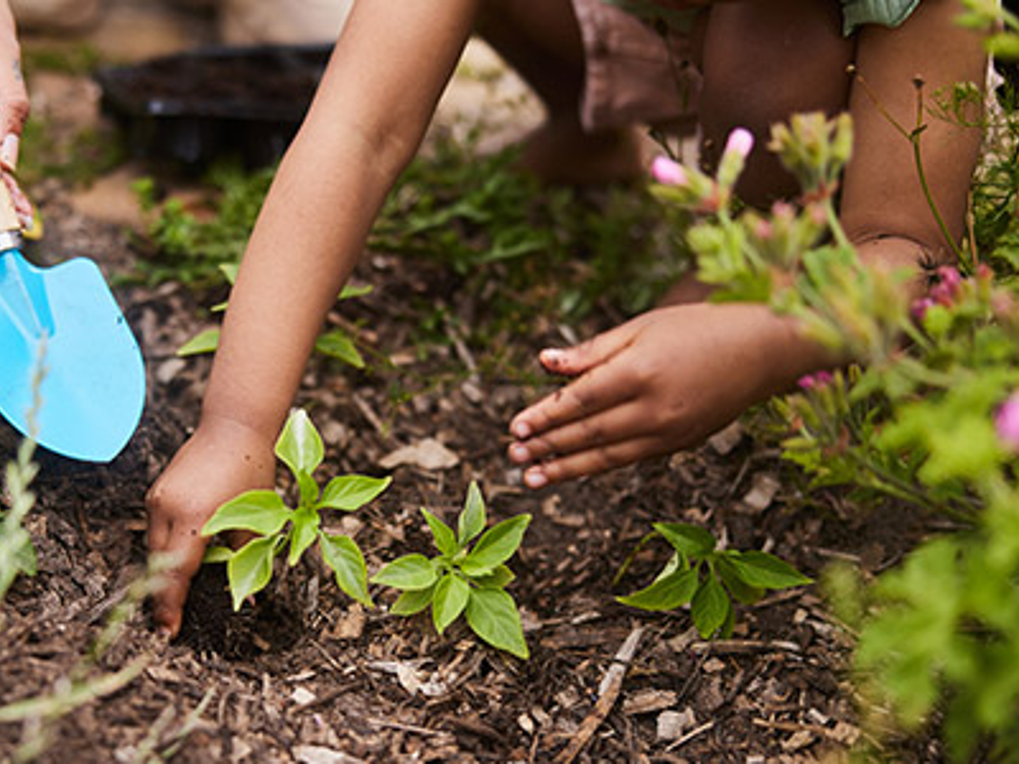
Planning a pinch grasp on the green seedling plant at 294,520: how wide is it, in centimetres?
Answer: The green seedling plant at 294,520 is approximately 7 centimetres in width.
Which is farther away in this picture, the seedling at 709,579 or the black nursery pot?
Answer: From the camera's viewpoint, the farther of the seedling at 709,579 and the black nursery pot is the black nursery pot.
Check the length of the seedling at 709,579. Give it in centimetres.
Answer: The object referred to as the seedling at 709,579 is roughly 8 centimetres long.
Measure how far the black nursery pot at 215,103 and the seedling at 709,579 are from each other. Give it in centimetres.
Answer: The vector from the black nursery pot at 215,103 to the seedling at 709,579 has a length of 53 centimetres.
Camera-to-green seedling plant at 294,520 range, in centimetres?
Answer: The z-distance from the camera to the green seedling plant at 294,520 is 67 centimetres.
